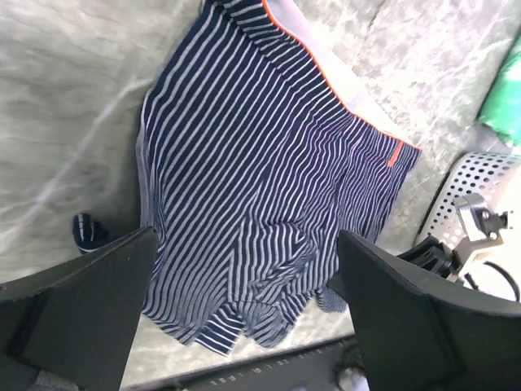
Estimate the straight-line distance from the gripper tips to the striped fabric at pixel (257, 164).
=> roughly 9.9 centimeters
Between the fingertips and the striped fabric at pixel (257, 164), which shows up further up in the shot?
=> the striped fabric at pixel (257, 164)
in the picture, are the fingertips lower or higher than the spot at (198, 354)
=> higher
